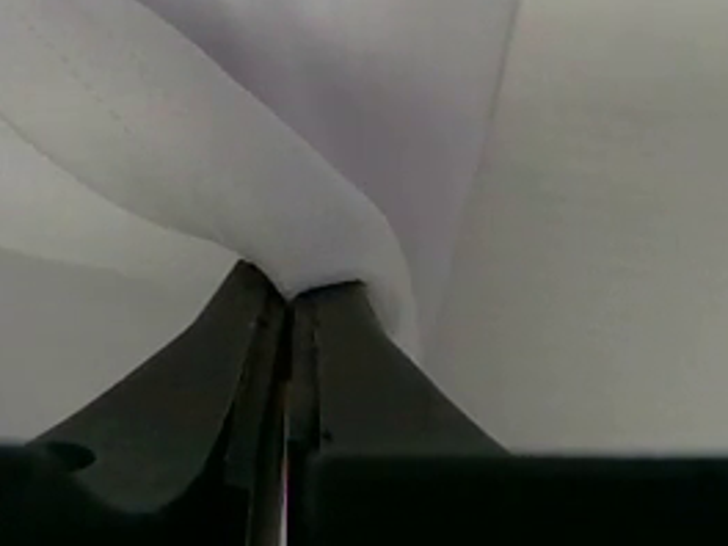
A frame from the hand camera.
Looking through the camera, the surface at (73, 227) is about 24.2 cm away.
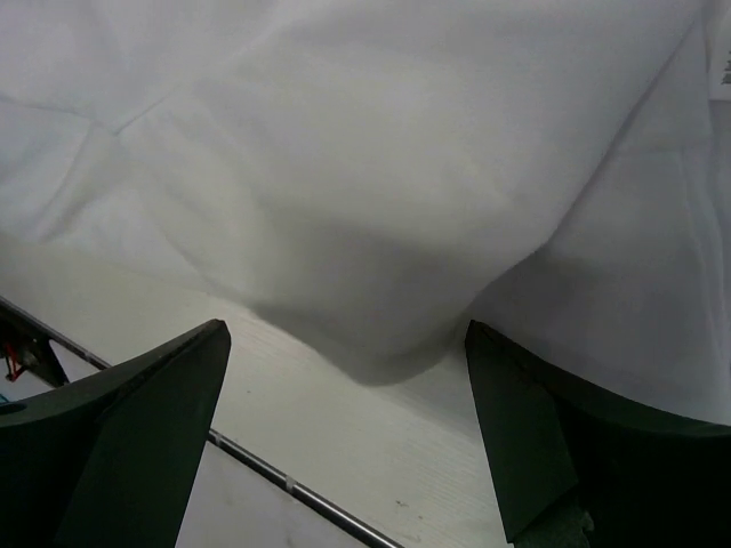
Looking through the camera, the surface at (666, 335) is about 12.8 cm away.
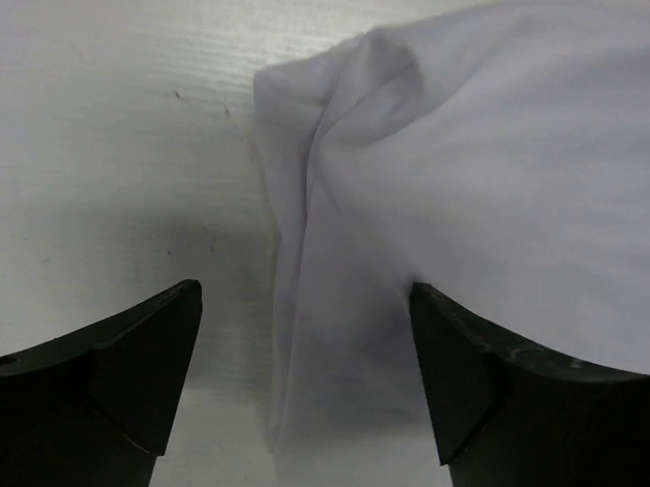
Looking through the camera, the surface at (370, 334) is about 16.4 cm away.
